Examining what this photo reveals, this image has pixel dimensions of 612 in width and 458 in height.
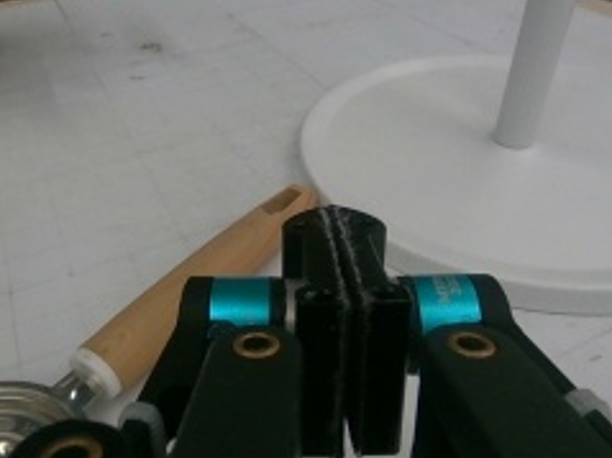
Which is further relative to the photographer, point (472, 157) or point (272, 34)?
point (272, 34)

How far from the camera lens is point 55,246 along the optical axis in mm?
232

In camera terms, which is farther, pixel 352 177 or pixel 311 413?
pixel 352 177

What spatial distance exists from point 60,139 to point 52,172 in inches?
1.40

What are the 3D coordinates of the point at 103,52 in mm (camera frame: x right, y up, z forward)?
(-151, 132, 407)

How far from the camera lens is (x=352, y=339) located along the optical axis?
0.074m

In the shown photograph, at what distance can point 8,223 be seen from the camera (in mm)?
245

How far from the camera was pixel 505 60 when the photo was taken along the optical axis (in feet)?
1.135

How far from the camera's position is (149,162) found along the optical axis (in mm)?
283

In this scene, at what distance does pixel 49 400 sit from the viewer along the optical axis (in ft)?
0.524

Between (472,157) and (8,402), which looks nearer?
(8,402)

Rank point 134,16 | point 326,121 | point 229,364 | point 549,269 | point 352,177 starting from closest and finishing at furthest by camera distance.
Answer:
1. point 229,364
2. point 549,269
3. point 352,177
4. point 326,121
5. point 134,16

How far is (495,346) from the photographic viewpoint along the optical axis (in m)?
0.067

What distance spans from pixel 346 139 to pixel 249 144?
0.180ft

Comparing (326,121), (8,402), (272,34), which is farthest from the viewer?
(272,34)

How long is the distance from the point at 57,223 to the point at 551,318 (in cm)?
20.5

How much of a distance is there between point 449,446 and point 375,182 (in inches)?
7.23

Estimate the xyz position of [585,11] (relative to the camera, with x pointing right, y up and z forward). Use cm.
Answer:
(21.9, 17.2, 45.3)

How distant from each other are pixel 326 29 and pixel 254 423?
16.47 inches

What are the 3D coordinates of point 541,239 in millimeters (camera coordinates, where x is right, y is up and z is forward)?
(86, -4, 210)

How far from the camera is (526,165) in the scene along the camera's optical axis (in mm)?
252

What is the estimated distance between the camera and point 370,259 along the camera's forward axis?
8.2 cm
